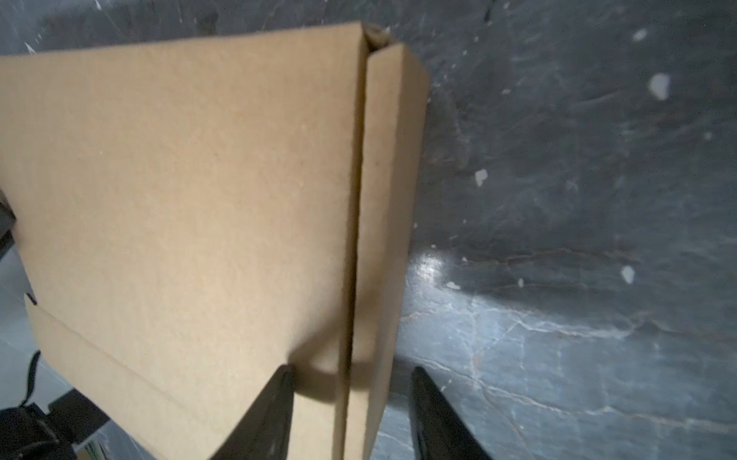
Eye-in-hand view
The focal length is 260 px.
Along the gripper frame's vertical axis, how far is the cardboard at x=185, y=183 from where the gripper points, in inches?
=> up: 2.4 inches
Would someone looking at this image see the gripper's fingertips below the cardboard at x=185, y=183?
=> yes
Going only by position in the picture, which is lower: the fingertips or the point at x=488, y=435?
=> the point at x=488, y=435
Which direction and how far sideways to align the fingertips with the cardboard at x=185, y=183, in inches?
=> left: 2.5 inches
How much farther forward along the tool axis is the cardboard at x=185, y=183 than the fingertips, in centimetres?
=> 2.9 centimetres
